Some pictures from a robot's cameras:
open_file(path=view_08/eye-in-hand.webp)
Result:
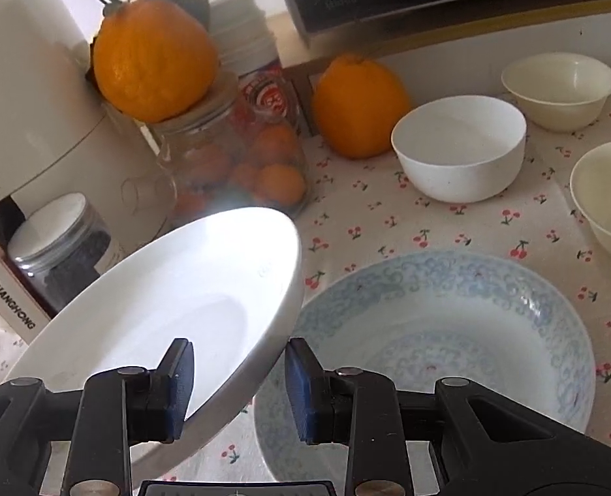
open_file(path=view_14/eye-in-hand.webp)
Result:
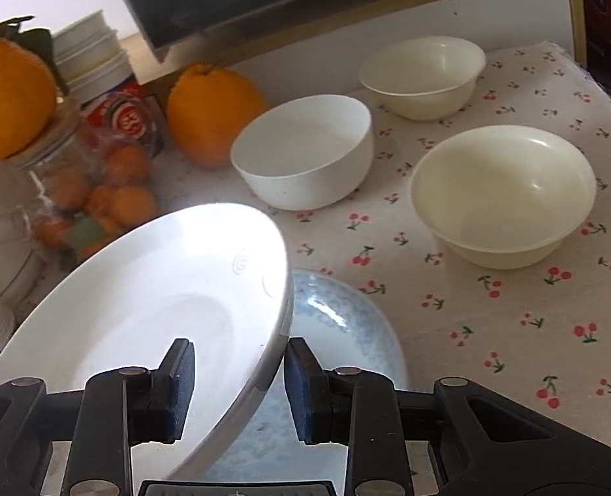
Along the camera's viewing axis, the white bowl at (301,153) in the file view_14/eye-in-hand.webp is 0.401 m out.
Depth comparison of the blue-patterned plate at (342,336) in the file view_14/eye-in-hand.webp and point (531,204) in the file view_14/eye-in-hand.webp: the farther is point (531,204) in the file view_14/eye-in-hand.webp.
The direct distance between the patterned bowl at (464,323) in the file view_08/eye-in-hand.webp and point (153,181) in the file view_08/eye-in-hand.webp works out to 0.254 m.
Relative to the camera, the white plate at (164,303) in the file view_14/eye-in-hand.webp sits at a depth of 0.201 m.
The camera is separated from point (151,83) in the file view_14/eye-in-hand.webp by 0.481 m.
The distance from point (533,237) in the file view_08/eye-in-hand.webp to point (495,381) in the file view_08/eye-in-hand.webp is 0.130 m.
